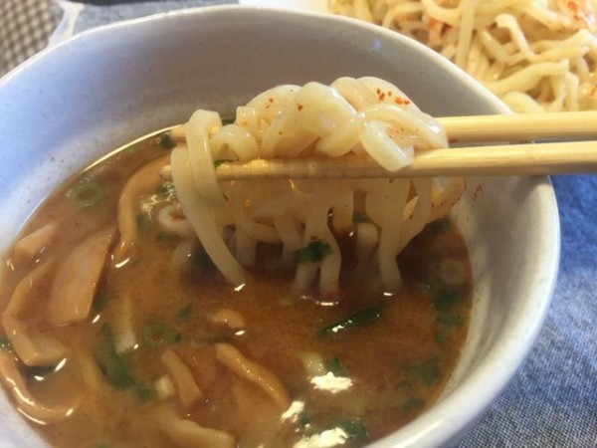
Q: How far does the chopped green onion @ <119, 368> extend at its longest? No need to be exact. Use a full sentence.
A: The true length of the chopped green onion @ <119, 368>, not its pixel size, is 2 centimeters.
